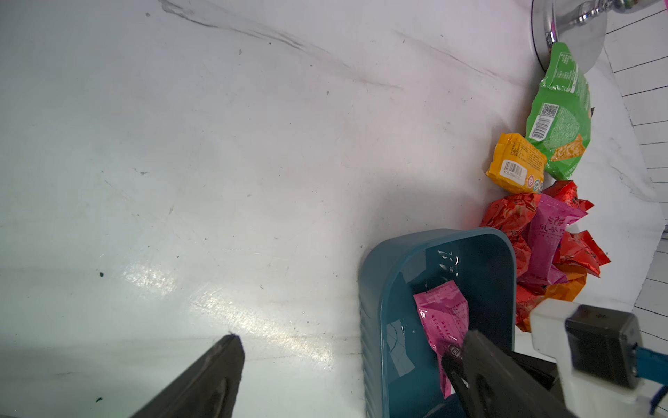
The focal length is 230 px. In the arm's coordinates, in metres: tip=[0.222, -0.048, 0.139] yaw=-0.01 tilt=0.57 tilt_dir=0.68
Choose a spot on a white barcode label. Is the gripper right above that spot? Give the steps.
White barcode label: pixel (513, 171)
Spot straight below the gripper: (277, 254)
Error right in the image: about 0.272 m
Error up in the image: about 0.068 m
Image right, in the arm's axes = (cos(yaw), sin(yaw)) = (cos(-0.01), sin(-0.01)) = (1.000, -0.010)
Image up, in the arm's axes = (-sin(yaw), cos(yaw)) = (0.010, 1.000)
Move = error right * image right + error up * image up = 0.272 * (1.000, -0.010) + 0.068 * (0.010, 1.000) = (0.273, 0.065) m
Goal = tip + move = (0.222, -0.048) + (0.273, 0.065) = (0.495, 0.017) m
Length of the move = sqrt(0.273^2 + 0.065^2) = 0.281 m
Lined up (within 0.02 m)? 0.281 >= 0.02, so no
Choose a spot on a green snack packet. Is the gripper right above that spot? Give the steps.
Green snack packet: pixel (560, 118)
Spot straight below the gripper: (277, 254)
Error right in the image: about 0.339 m
Error up in the image: about 0.129 m
Image right, in the arm's axes = (cos(yaw), sin(yaw)) = (cos(-0.01), sin(-0.01)) = (1.000, -0.010)
Image up, in the arm's axes = (-sin(yaw), cos(yaw)) = (0.010, 1.000)
Move = error right * image right + error up * image up = 0.339 * (1.000, -0.010) + 0.129 * (0.010, 1.000) = (0.340, 0.126) m
Goal = tip + move = (0.222, -0.048) + (0.340, 0.126) = (0.562, 0.078) m
Length of the move = sqrt(0.340^2 + 0.126^2) = 0.363 m
Lined up (within 0.02 m)? 0.363 >= 0.02, so no
